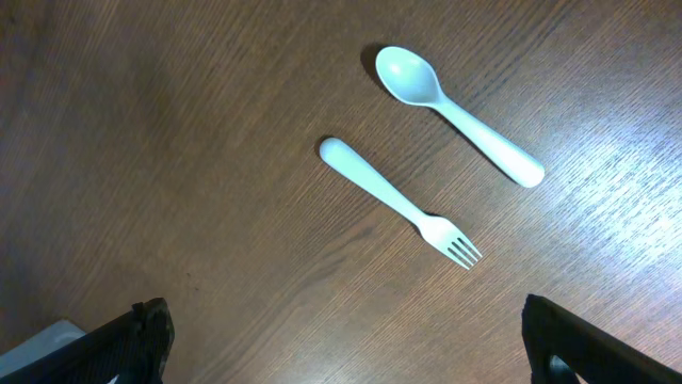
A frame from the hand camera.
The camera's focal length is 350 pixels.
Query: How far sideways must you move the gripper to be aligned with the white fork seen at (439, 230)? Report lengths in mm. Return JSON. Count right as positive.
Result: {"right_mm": 85}
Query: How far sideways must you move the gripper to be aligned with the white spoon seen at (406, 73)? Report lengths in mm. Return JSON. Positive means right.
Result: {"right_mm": 50}
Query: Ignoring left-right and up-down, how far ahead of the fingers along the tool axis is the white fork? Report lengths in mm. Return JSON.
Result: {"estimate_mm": 180}
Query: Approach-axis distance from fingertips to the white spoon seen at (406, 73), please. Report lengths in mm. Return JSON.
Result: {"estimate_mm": 199}
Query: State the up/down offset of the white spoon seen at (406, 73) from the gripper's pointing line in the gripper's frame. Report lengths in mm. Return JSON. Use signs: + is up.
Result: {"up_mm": 44}
